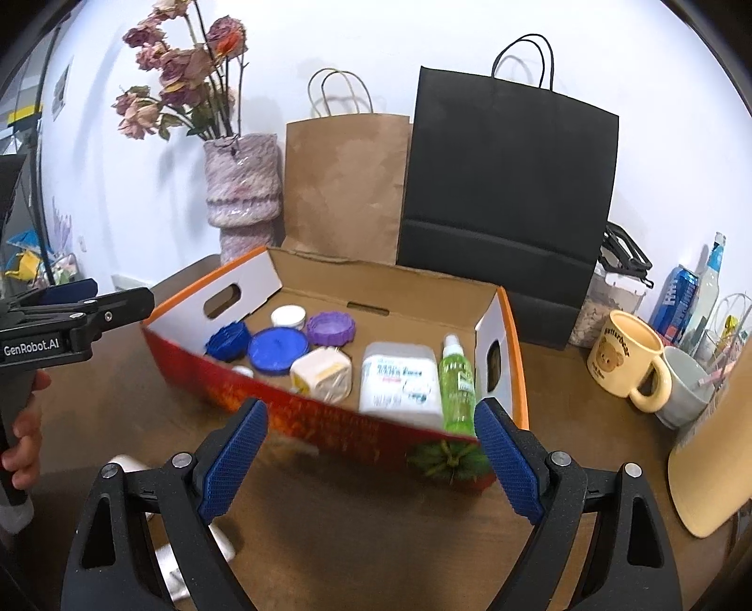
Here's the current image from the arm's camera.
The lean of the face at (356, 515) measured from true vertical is 90°.
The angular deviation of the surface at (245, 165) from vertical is 1°.
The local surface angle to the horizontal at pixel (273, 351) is 2°.
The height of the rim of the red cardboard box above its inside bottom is 68 millimetres.
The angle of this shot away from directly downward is 60°.
